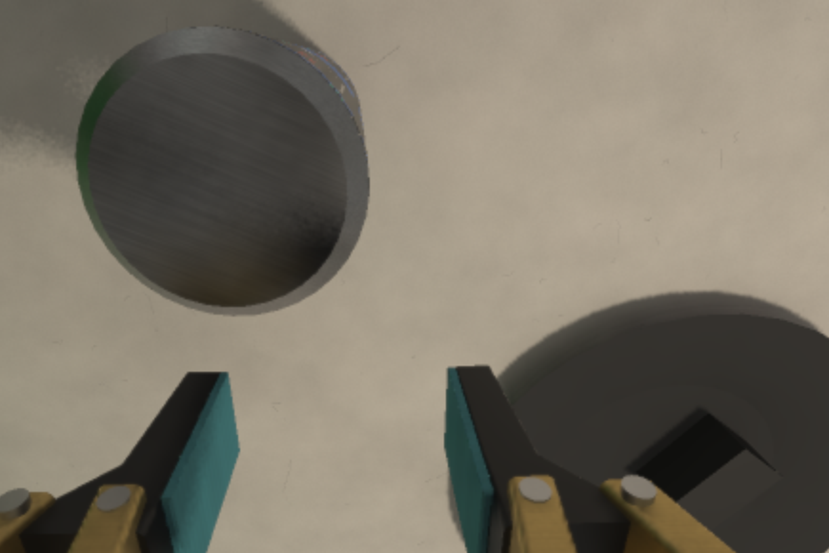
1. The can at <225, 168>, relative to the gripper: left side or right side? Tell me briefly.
Left, that's it.
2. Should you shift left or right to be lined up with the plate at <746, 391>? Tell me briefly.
Should be right.
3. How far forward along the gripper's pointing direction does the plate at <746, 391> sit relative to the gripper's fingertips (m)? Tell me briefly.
Around 0.128 metres to go.
